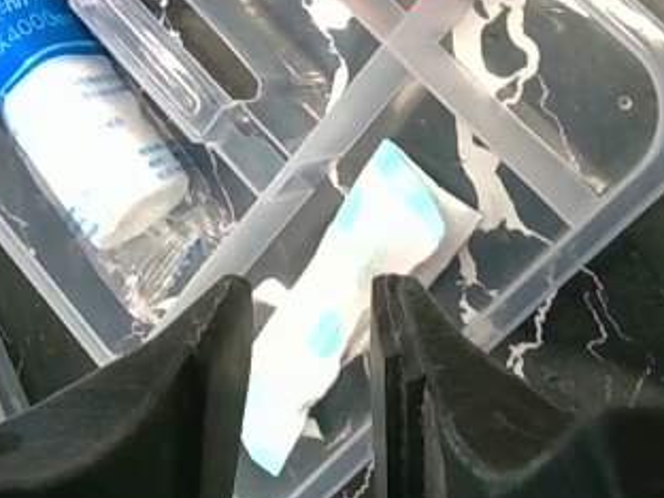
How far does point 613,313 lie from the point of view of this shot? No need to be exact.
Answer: 185 mm.
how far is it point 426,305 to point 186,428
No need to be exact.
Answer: 48 mm.
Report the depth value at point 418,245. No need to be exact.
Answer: 199 mm.
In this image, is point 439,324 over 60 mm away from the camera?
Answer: Yes.
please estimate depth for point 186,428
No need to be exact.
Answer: 87 mm.
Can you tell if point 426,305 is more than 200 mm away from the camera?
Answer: No.
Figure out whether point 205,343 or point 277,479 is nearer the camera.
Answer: Point 205,343.
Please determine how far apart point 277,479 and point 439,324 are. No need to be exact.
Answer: 136 mm.
